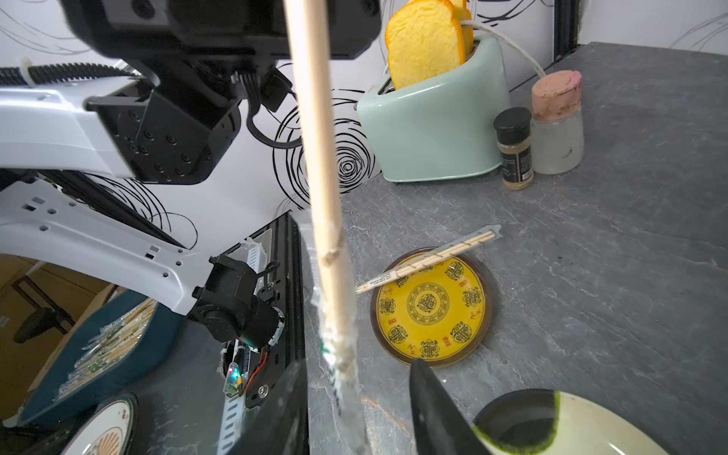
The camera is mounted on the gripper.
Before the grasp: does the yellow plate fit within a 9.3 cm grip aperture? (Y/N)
N
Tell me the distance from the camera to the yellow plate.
32.0 cm
